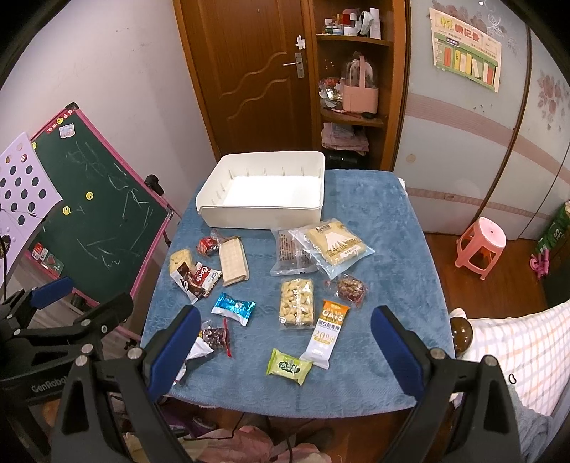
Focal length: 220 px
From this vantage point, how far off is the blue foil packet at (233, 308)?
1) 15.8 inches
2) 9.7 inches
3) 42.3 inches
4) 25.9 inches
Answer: 1
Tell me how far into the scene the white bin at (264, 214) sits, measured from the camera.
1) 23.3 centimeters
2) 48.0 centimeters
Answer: 2
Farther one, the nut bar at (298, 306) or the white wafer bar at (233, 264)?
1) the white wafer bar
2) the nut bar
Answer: 1
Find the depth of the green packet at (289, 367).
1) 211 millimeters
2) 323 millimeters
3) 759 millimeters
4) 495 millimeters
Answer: 2
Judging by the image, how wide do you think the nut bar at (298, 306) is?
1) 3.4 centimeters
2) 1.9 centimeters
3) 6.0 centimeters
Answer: 3
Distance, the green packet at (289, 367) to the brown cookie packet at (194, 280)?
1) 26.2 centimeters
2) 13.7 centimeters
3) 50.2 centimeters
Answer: 1
